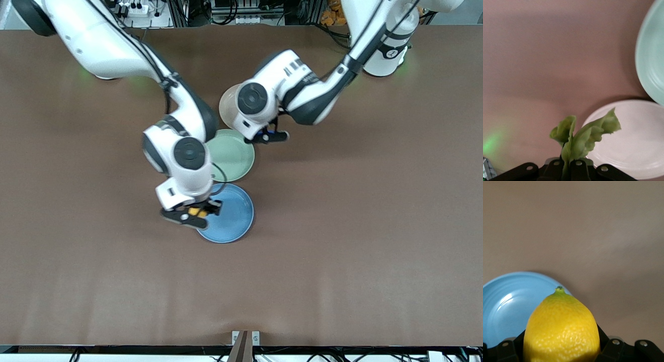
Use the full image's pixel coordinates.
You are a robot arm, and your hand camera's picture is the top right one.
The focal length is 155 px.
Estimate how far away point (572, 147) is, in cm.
13.2
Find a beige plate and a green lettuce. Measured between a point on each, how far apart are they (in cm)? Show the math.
Beige plate: pixel (647, 140), depth ≈ 29.4 cm
Green lettuce: pixel (585, 136), depth ≈ 12.8 cm
Gap across the image ≈ 13.3 cm
Depth gap = 29.4 - 12.8 = 16.6 cm
Total distance = √(gap across the image² + depth gap²) = √(13.3² + 16.6²) = 21.3 cm
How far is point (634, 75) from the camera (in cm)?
24.1
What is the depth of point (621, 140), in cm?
30.8
